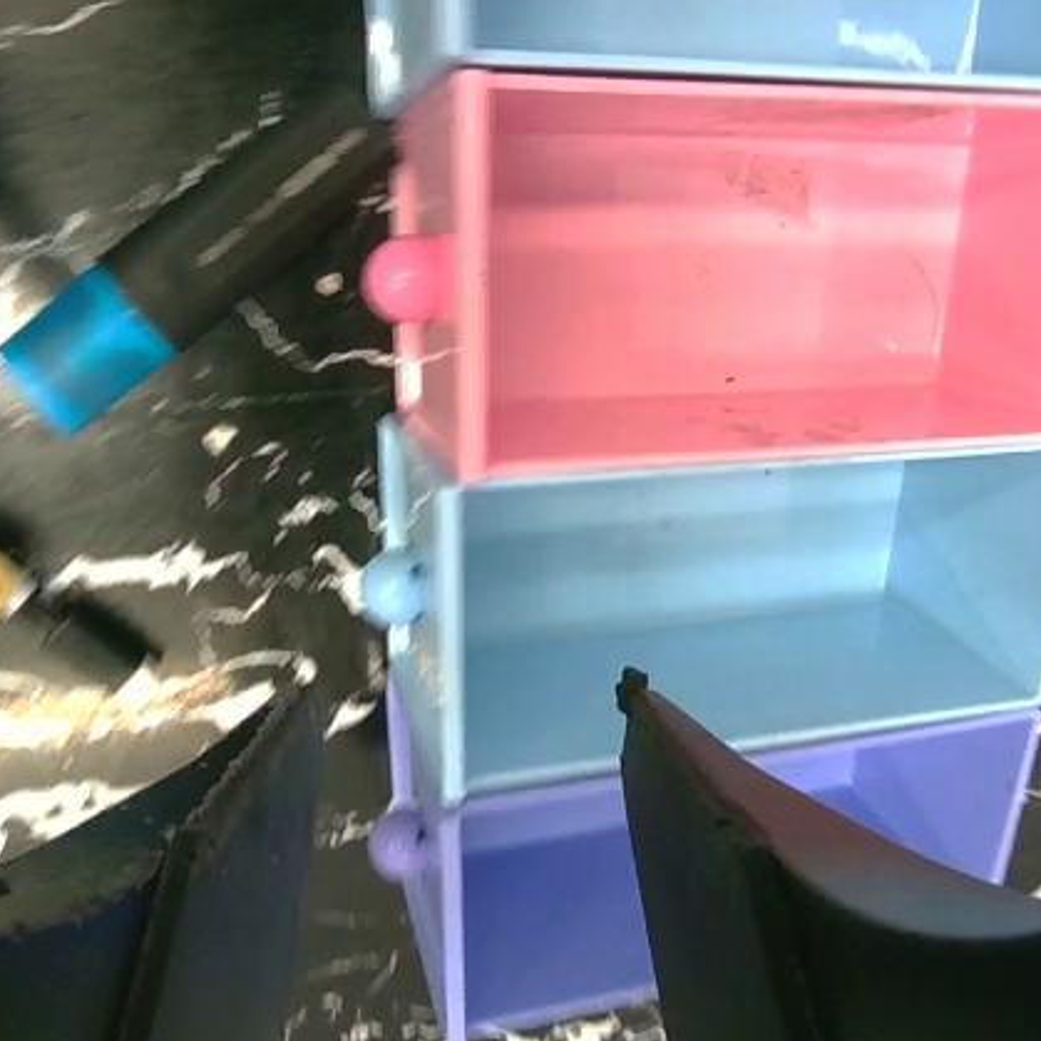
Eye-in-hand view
For my lab report, what is the width of the blue-capped marker at [214, 242]? Tell me briefly.
Answer:
It's about 1.1 inches across.
Which of the two, the pink bin at [634, 272] or the purple bin at [520, 883], is further from the camera? Tell me briefly.
Answer:
Looks like the purple bin.
Report the longest visible dimension of the blue-capped marker at [214, 242]. Tell me briefly.
Answer:
Maybe 4.1 inches.
